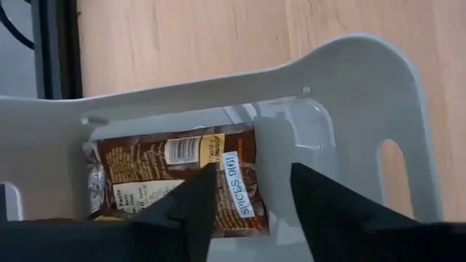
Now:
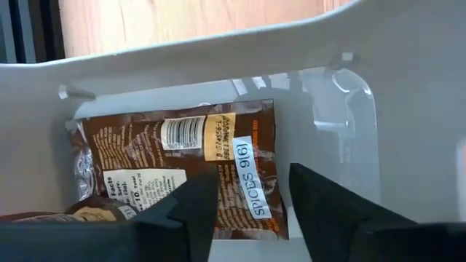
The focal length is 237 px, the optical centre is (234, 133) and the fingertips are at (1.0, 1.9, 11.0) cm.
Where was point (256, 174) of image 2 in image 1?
[241, 180]
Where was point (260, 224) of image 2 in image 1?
[246, 223]
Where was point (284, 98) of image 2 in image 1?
[262, 121]
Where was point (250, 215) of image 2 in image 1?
[238, 214]
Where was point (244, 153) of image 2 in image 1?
[231, 165]
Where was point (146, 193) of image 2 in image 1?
[151, 201]
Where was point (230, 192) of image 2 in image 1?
[221, 196]
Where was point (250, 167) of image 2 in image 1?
[237, 175]
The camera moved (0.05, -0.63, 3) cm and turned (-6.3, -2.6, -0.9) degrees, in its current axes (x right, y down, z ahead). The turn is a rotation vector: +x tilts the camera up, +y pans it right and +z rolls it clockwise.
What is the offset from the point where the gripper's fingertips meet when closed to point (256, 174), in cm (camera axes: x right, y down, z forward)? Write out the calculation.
Same point in image 1: (241, 180)
Lens distortion: small
Corrected for the turn = (241, 180) rotated by (6.3, 2.6, 0.9) degrees = (251, 154)
Shift in y = 154 - 174 = -20 px
Pixels from centre = 154 - 133 = 21 px
Depth = (focal length * move down - pixels from centre * move ahead) / shift = (237 * (-0.63) - 21 * 3) / (-20) = (-149.31 - 63) / (-20) = -212.31 / (-20) = 10.6 cm
Right of the camera = (x - centre x) * depth / focal length = (256 - 234) * 10.6 / 237 = 1.0 cm
Down from the camera = (y - centre y) * depth / focal length = (174 - 133) * 10.6 / 237 = 1.8 cm
Offset = (right, down, depth) - fingertips = (1.0, 1.8, 10.6) - (1.0, 1.9, 11.0) = (0.0, -0.1, -0.4) cm
If I closed now, would that point be between the fingertips? yes
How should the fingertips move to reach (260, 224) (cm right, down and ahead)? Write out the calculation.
Same point in image 1: (246, 223)
Lens distortion: small
Corrected for the turn = (246, 223) rotated by (6.3, 2.6, 0.9) degrees = (255, 195)
Shift in y = 195 - 224 = -29 px
Pixels from centre = 195 - 133 = 62 px
Depth = (focal length * move down - pixels from centre * move ahead) / shift = (237 * (-0.63) - 62 * 3) / (-29) = (-149.31 - 186) / (-29) = -335.31 / (-29) = 11.6 cm
Right of the camera = (x - centre x) * depth / focal length = (260 - 234) * 11.6 / 237 = 1.3 cm
Down from the camera = (y - centre y) * depth / focal length = (224 - 133) * 11.6 / 237 = 4.5 cm
Offset = (right, down, depth) - fingertips = (1.3, 4.5, 11.6) - (1.0, 1.9, 11.0) = (0.3, 2.6, 0.6) cm
If I closed now, would that point be between the fingertips? no
